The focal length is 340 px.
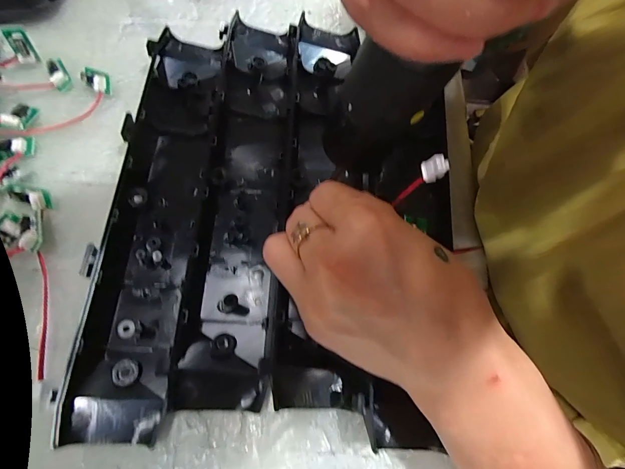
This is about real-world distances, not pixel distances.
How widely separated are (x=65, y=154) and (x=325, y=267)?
23.0 cm

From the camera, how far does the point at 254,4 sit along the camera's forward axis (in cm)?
30.0

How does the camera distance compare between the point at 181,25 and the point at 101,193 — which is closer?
the point at 101,193

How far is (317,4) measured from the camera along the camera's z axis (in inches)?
11.84

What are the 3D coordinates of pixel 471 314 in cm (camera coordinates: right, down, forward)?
(6.5, 3.2, 13.8)

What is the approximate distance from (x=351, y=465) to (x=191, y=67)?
28.8 cm

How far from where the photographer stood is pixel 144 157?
242 millimetres

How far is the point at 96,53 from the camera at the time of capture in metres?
0.279

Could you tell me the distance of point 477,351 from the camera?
13.4 cm

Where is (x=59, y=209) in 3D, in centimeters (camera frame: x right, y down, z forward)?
(-17.2, -1.7, 23.0)

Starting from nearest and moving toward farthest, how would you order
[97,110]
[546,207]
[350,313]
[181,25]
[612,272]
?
1. [350,313]
2. [612,272]
3. [546,207]
4. [97,110]
5. [181,25]

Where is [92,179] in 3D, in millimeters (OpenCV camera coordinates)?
(-155, -39, 239)

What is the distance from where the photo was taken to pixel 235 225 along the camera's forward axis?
0.739 feet

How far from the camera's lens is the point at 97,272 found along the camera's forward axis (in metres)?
0.190

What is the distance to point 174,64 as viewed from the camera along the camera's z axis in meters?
0.258

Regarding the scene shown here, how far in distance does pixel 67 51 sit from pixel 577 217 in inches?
14.50

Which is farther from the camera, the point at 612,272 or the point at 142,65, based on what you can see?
the point at 142,65

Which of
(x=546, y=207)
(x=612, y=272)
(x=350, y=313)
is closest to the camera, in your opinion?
(x=350, y=313)

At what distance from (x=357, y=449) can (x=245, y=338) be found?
0.281 feet

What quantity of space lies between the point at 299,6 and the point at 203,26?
0.086 metres

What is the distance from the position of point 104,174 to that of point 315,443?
0.222 m

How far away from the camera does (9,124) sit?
23.9 centimetres
